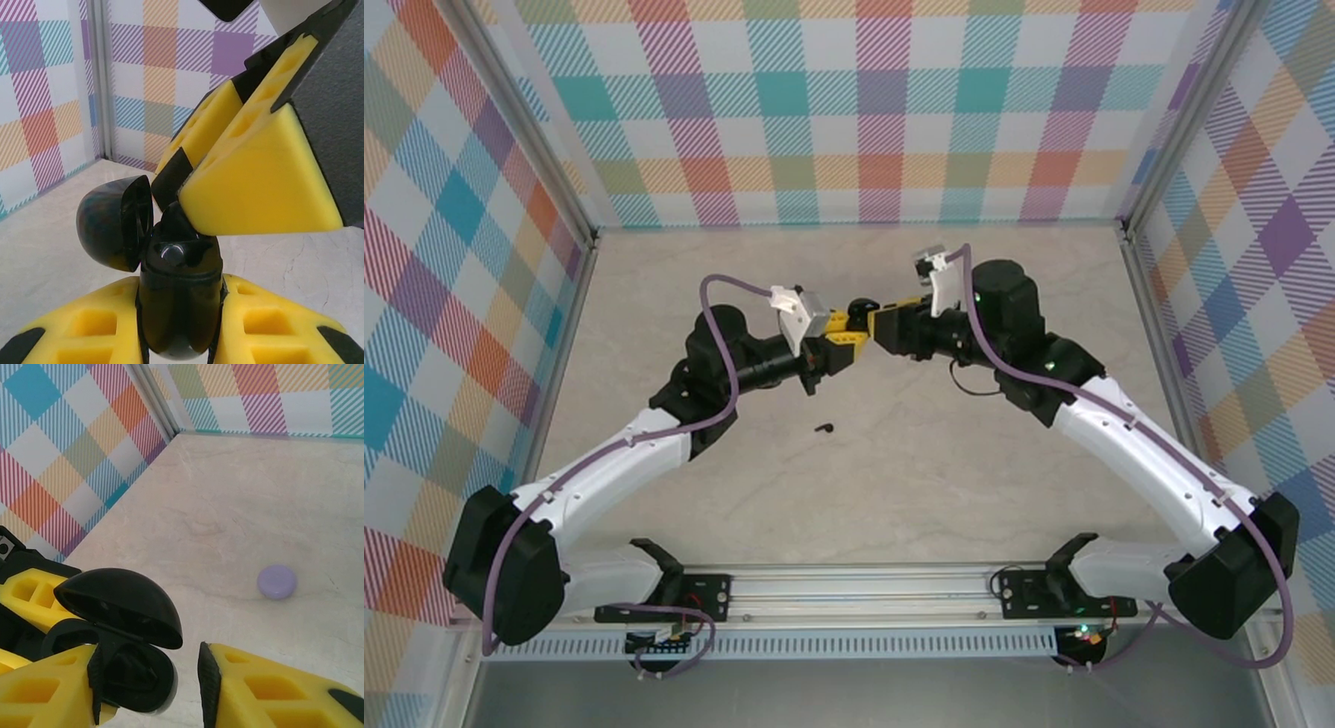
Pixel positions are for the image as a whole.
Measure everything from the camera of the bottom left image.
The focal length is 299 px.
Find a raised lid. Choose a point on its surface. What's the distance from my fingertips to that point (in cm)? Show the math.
Where the fingertips would meet: pixel (150, 659), depth: about 9.3 cm
Raised lid: pixel (120, 603), depth: about 9.2 cm
Ahead = object depth - fingertip depth = 9.2 - 9.3 = -0.1 cm
Right of the fingertips: about -0.9 cm
Down from the fingertips: about -1.8 cm
Total distance = sqrt(ahead^2 + right^2 + down^2) = sqrt((-0.1)^2 + (-0.9)^2 + (-1.8)^2) = 2.0 cm
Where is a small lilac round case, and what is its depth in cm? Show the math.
Location: (277, 582)
Opposite edges: (277, 564), (277, 600)
Apparent size = 600 - 564 = 36 px
Actual size: about 5.1 cm
Distance = focal length * actual size / apparent size = 299 * 5.1 / 36 = 42.4 cm
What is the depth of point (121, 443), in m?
0.78
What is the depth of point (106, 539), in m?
0.68
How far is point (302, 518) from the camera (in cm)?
46.0
